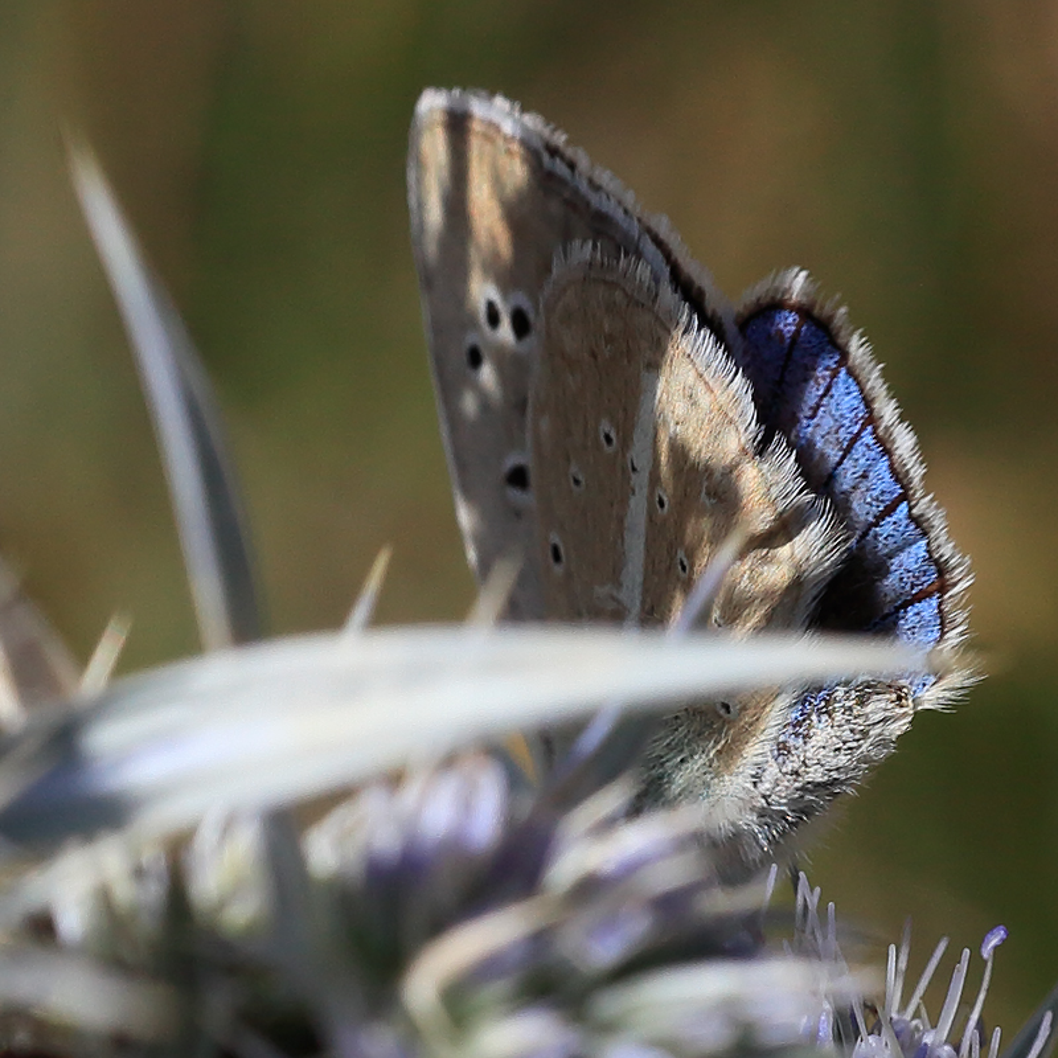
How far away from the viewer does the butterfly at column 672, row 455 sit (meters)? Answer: Roughly 0.042 m from the viewpoint.
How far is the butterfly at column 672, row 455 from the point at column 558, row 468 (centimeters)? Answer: Just about 0.4 cm.
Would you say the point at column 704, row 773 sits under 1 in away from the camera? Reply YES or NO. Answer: NO
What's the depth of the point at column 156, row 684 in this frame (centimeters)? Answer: Around 2.7 cm.
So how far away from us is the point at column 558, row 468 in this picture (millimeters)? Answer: Approximately 45 mm.
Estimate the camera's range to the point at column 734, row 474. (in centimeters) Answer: I'd say 4.1 cm.
